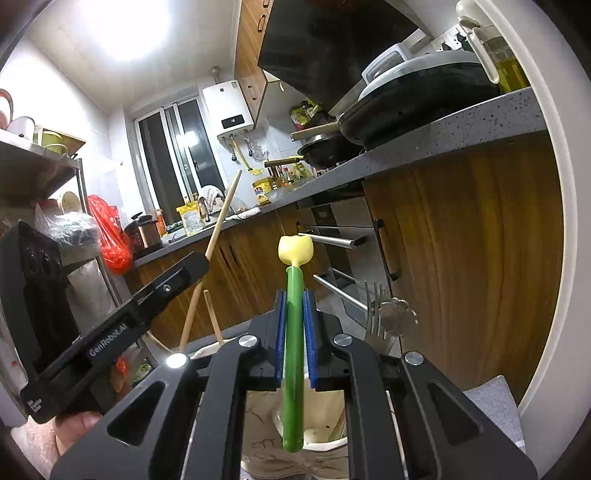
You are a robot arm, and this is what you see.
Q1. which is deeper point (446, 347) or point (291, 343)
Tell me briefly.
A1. Between point (291, 343) and point (446, 347), the one that lies farther from the camera is point (446, 347).

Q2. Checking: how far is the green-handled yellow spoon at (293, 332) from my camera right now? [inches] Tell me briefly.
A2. The green-handled yellow spoon at (293, 332) appears at a camera distance of 4.0 inches.

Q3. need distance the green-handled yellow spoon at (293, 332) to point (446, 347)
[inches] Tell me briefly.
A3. Going straight from the green-handled yellow spoon at (293, 332) to point (446, 347) covers 18.0 inches.

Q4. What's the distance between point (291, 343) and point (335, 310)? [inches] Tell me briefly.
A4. The Euclidean distance from point (291, 343) to point (335, 310) measures 42.1 inches.

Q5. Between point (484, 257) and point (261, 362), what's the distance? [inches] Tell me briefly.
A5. The real-world distance between point (484, 257) and point (261, 362) is approximately 12.9 inches.

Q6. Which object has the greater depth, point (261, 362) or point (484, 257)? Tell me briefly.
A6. Of point (261, 362) and point (484, 257), the more remote from the camera is point (484, 257).

